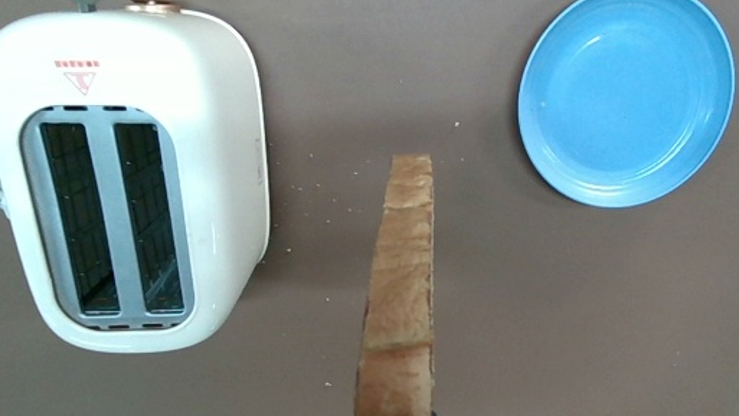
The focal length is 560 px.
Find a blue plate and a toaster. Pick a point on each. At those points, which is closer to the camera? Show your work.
Blue plate: at (625, 89), depth ~ 51.2 cm
Toaster: at (124, 114), depth ~ 32.8 cm
Depths: 32.8 < 51.2
Answer: toaster
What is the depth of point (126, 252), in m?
0.357
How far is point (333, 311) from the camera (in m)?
0.566
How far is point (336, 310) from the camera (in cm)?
56.6
